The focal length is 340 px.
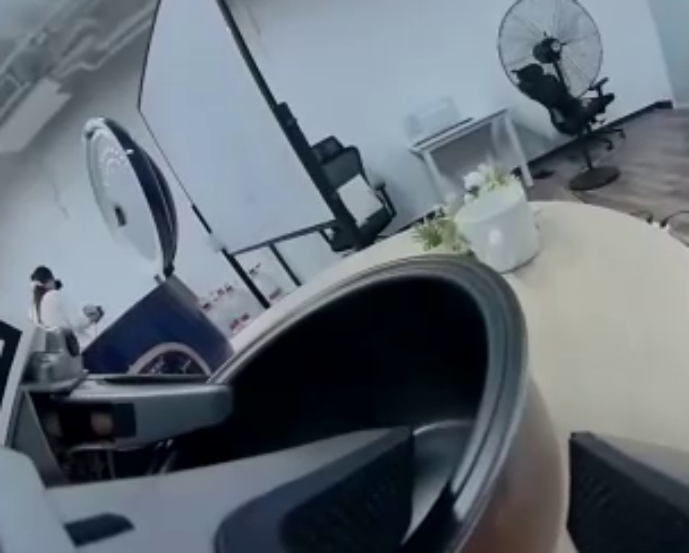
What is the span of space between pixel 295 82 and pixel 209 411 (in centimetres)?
329.2

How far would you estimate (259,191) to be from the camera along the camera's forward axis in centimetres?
115.6

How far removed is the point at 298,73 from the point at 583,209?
10.262 ft

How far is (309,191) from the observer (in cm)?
93.2

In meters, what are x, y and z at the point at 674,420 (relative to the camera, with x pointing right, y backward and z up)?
(0.197, -0.138, -0.099)

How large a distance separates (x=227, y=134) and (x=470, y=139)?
8.485ft

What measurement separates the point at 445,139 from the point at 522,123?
987 mm

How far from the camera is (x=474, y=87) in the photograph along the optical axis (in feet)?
9.063

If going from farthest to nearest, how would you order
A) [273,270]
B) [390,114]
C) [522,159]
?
[273,270] → [390,114] → [522,159]

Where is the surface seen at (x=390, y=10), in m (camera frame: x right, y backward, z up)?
(0.215, -2.630, 2.346)

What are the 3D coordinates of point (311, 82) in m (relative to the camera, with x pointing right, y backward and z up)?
(-0.388, -2.951, 1.686)

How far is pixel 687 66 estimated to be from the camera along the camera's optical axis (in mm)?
1885

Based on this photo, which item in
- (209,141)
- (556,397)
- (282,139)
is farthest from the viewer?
(209,141)

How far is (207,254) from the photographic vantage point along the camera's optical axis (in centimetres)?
359.1

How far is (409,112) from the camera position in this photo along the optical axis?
293.2 cm

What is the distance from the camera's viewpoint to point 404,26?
2666mm

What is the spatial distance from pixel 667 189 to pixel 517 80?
67.46 inches

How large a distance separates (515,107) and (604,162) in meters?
1.050

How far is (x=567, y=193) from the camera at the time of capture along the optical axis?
6.798ft

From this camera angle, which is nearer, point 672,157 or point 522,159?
point 672,157

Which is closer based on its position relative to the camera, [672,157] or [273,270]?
[672,157]

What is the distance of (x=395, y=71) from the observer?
9.258 ft

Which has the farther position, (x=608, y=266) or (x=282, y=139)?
(x=282, y=139)
